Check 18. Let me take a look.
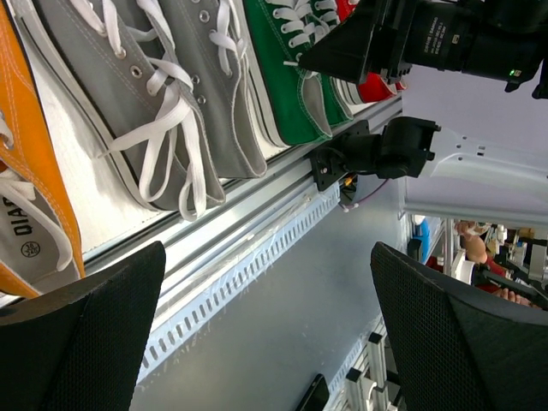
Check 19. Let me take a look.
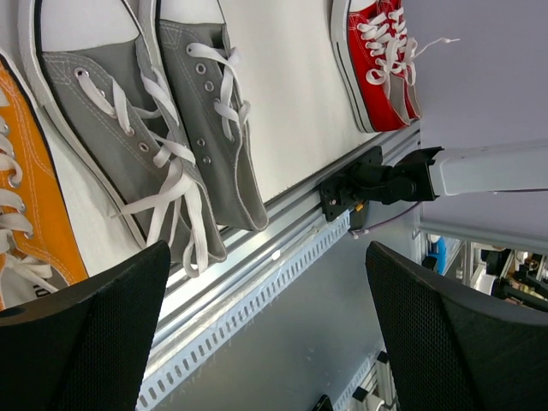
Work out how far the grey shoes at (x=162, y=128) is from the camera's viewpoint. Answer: 265 millimetres
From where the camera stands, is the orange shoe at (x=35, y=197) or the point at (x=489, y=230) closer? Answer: the orange shoe at (x=35, y=197)
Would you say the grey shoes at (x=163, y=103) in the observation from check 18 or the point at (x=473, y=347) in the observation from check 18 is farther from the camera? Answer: the grey shoes at (x=163, y=103) in the observation from check 18
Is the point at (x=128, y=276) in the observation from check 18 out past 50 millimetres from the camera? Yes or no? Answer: yes
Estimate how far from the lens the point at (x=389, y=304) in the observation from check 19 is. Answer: 114 millimetres
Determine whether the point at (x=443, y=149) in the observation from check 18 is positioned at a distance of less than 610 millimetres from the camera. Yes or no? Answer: yes
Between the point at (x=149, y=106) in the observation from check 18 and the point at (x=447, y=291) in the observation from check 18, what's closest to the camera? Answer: the point at (x=447, y=291) in the observation from check 18
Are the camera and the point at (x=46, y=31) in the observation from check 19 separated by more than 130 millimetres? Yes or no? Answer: yes
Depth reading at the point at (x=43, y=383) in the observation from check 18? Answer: 67 millimetres
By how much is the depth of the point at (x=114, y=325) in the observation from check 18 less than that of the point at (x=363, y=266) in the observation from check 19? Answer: 584 millimetres
